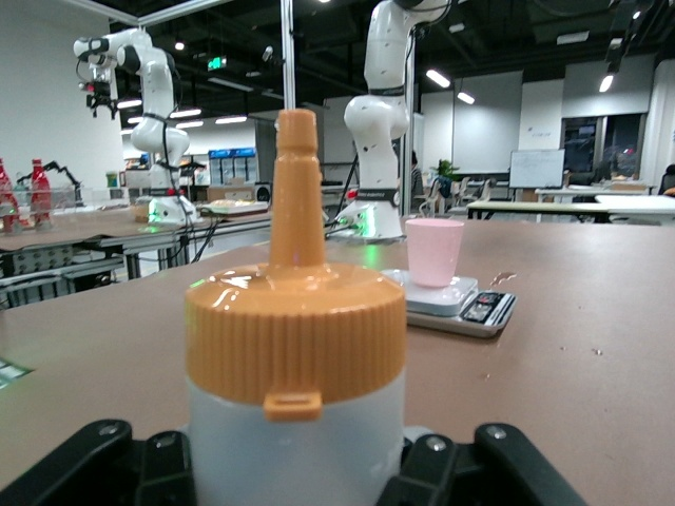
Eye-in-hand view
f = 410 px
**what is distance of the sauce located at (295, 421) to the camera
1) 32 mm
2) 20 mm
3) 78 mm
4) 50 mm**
3

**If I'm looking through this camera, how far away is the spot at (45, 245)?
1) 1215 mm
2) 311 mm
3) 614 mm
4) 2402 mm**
1

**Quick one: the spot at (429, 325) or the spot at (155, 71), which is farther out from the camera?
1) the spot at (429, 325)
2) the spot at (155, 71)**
2

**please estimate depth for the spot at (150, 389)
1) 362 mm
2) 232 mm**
1

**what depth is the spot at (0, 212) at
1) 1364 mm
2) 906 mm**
1

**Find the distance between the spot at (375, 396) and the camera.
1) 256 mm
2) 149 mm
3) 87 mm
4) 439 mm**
3

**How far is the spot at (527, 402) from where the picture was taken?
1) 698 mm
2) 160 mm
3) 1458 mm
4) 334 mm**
4

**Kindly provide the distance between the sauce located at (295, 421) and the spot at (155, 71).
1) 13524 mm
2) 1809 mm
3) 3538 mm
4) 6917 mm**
2

